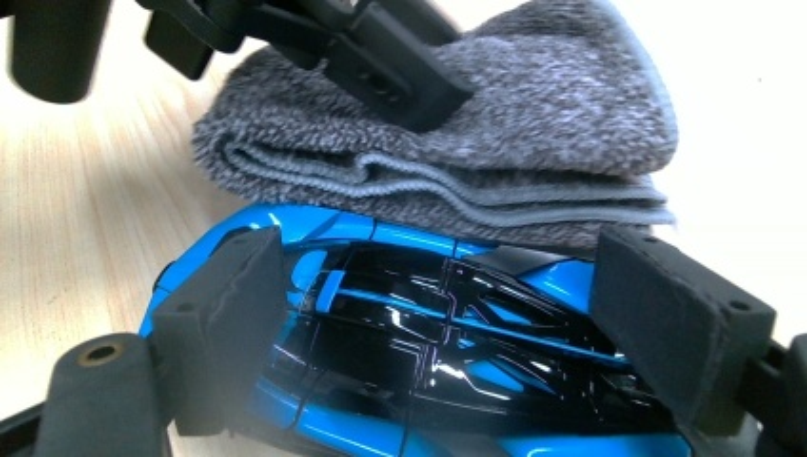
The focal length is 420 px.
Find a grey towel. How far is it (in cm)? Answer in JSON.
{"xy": [526, 176], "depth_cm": 11.9}
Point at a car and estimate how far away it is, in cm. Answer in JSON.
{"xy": [440, 355], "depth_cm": 8.9}
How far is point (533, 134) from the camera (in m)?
0.115
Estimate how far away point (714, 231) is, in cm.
14.1
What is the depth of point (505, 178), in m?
0.121
